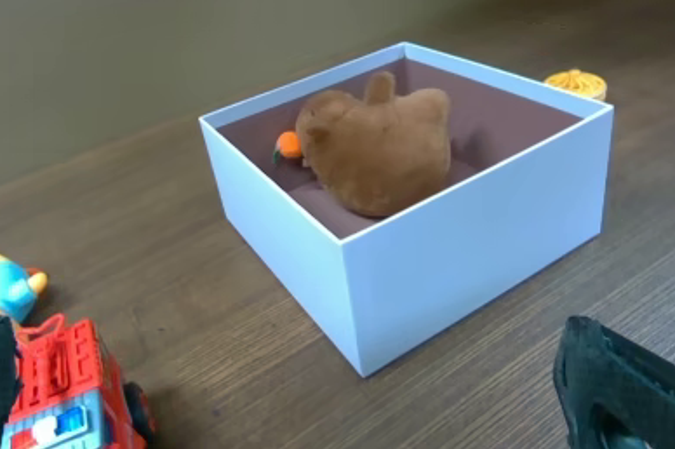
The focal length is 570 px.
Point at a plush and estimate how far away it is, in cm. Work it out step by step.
Location: (374, 141)
Edges: (312, 167), (447, 122)
Apparent size = sqrt((447 - 312)^2 + (167 - 122)^2) = 142 px
True size ≈ 10.0 cm
Depth = focal length * true size / apparent size = 570 * 10.0 / 142 = 40.1 cm
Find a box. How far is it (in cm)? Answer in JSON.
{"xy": [388, 275], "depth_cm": 27.3}
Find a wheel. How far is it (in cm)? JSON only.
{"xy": [134, 394], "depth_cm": 27.7}
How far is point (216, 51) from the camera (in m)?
0.653
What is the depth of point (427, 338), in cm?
30.8
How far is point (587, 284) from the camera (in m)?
0.327
